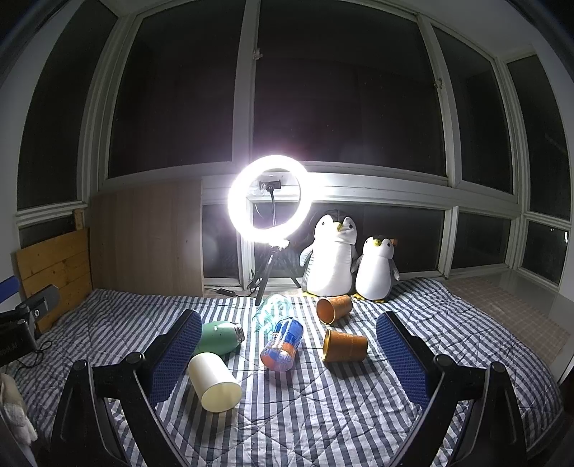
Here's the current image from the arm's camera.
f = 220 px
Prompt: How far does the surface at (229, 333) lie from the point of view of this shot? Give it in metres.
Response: 0.440 m

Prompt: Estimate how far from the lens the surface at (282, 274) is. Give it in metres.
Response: 0.841 m

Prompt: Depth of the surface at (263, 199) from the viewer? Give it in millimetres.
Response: 731 mm

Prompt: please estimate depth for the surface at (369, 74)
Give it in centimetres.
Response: 67.4 cm

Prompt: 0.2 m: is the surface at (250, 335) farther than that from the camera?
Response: yes

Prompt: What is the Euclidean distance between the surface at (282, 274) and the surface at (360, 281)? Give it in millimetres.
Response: 293 mm

